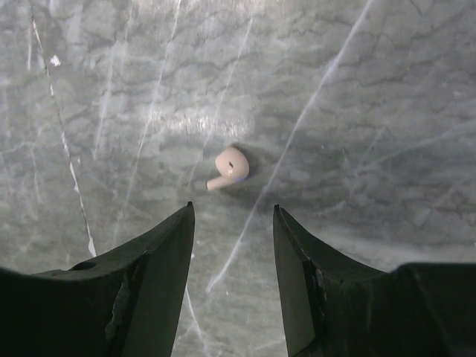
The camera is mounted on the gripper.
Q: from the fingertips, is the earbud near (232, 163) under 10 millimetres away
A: No.
